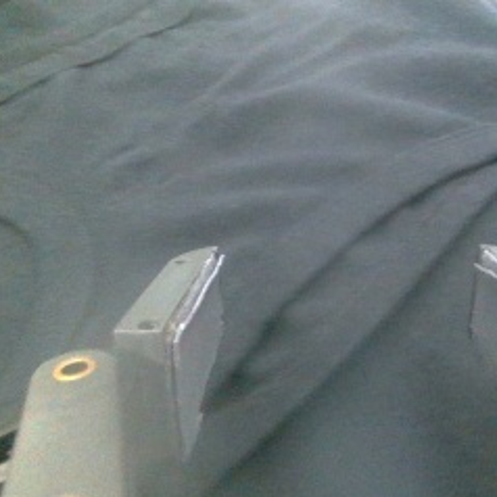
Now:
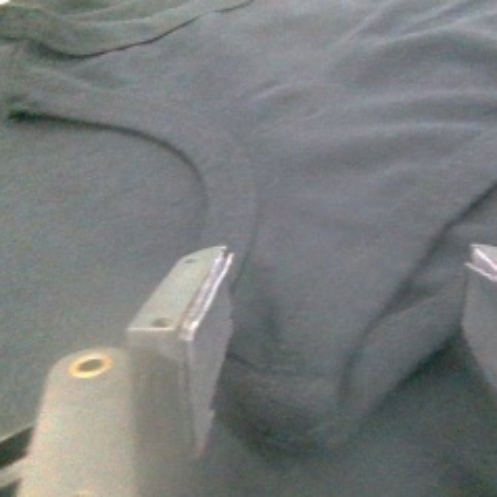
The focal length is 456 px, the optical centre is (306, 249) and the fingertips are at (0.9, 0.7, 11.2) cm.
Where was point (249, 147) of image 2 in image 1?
[97, 222]
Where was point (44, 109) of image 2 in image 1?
out of view
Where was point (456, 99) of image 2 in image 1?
[310, 159]
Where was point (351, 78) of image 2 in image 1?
[209, 139]
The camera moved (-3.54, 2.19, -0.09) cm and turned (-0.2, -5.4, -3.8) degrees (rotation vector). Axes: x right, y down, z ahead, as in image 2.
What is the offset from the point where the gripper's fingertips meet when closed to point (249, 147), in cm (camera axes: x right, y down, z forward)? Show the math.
Same point in image 1: (97, 222)
Lens distortion: small
With the camera's turn undone = (97, 222) rotated by (0.2, 5.4, 3.8) degrees = (149, 210)
Disparity in x = 149 - 249 = -100 px
Pixels from centre = 149 - 306 = -157 px
Depth = (focal length * move right - pixels from centre * move ahead) / disparity = (456 * (-3.54) - (-157) * (-0.09)) / (-100) = (-1614.24 - 14.13) / (-100) = -1628.37 / (-100) = 16.3 cm
Right of the camera = (x - centre x) * depth / focal length = (249 - 306) * 16.3 / 456 = -2.0 cm
Down from the camera = (y - centre y) * depth / focal length = (147 - 249) * 16.3 / 456 = -3.6 cm
Offset = (right, down, depth) - fingertips = (-2.0, -3.6, 16.3) - (0.9, 0.7, 11.2) = (-2.9, -4.3, 5.1) cm
Between the fingers? no
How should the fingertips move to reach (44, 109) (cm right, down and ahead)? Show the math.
Same point in image 1: out of view, so can't triangulate
Depth ≈ 18.6 cm
Right of the camera = (x - centre x) * depth / focal length = (44 - 306) * 18.6 / 456 = -10.7 cm
Down from the camera = (y - centre y) * depth / focal length = (109 - 249) * 18.6 / 456 = -5.7 cm
Offset = (right, down, depth) - fingertips = (-10.7, -5.7, 18.6) - (0.9, 0.7, 11.2) = (-11.6, -6.4, 7.4) cm
Between the fingers? no
